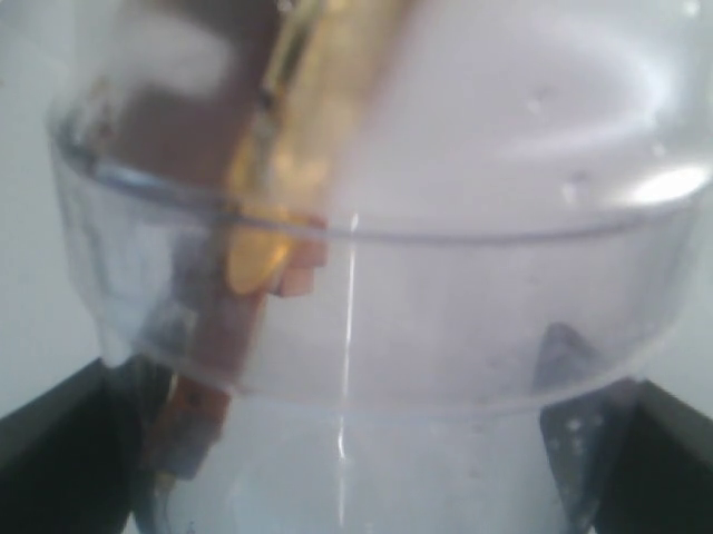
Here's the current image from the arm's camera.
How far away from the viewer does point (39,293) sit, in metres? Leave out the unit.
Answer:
0.344
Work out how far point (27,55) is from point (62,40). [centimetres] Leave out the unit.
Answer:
2.2
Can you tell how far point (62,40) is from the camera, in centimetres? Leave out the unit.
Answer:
33.6
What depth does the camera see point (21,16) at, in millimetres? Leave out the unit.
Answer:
311
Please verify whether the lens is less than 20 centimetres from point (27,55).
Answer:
No
